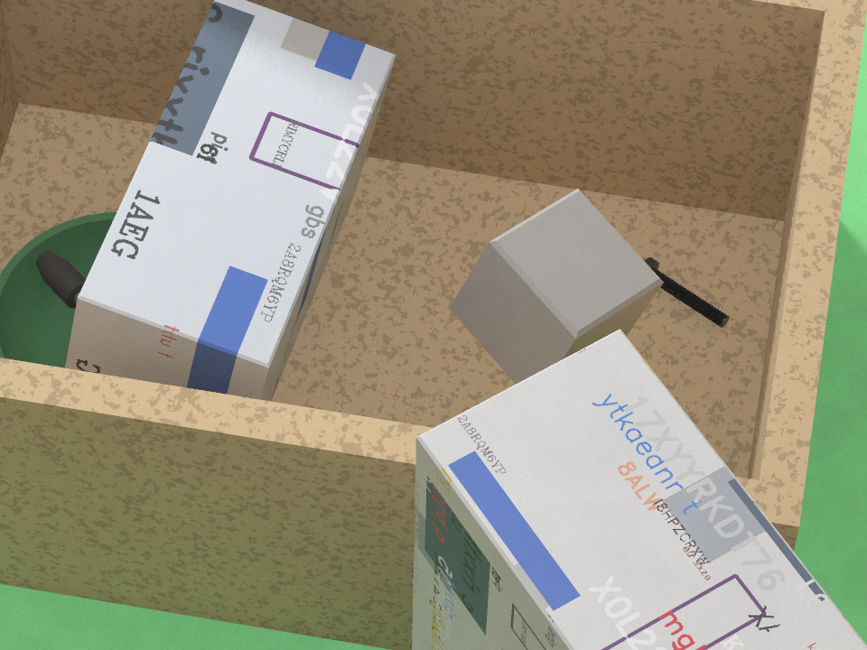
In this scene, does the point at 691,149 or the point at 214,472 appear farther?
the point at 691,149

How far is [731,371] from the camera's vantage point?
3.402ft

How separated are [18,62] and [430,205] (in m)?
0.152

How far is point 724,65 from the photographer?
1.004m

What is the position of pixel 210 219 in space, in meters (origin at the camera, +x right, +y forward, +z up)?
(-0.068, 0.943, 0.032)

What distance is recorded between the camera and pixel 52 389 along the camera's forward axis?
89.2 centimetres

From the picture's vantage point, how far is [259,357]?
91.9cm

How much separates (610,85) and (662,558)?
31.0 cm

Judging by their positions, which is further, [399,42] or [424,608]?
[399,42]

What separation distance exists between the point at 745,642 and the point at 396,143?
378mm

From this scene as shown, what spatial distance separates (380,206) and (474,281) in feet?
0.442

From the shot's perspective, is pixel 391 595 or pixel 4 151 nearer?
pixel 391 595

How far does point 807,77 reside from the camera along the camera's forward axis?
1.002 meters

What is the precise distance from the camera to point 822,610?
0.738 m

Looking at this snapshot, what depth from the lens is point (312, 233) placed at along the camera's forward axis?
37.32 inches

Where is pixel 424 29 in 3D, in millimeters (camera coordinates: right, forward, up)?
(-3, 1017, 98)

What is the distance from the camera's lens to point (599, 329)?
93.2 cm
